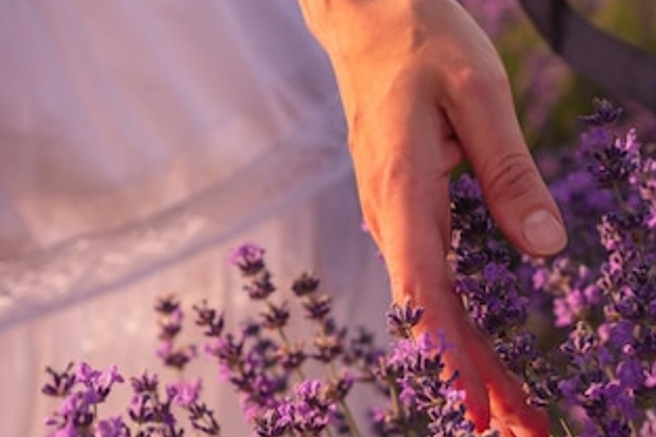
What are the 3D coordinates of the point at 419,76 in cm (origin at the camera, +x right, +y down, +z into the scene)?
(9, -14, 154)

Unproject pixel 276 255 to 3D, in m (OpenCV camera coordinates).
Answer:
(-0.09, 0.06, 2.61)

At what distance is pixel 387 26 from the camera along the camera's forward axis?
62.8 inches

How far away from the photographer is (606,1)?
19.2ft

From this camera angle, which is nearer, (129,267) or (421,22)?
(421,22)

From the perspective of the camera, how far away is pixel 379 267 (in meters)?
2.62

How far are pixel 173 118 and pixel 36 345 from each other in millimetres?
448

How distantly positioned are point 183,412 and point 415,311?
1.32 metres

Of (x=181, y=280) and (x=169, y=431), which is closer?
(x=169, y=431)

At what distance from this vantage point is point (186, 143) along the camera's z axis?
2540 mm

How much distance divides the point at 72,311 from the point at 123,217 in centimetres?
18

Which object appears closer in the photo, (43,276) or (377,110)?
(377,110)

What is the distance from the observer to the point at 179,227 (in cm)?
257

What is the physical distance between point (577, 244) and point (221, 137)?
2.42 ft

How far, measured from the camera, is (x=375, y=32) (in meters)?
1.60

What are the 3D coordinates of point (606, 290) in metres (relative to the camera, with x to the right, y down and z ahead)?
(0.27, 0.07, 1.51)

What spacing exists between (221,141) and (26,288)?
405mm

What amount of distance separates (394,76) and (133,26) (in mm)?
1052

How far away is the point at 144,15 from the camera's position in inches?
99.3

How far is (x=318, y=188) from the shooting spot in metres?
2.59

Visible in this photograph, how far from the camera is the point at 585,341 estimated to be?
1.48 meters
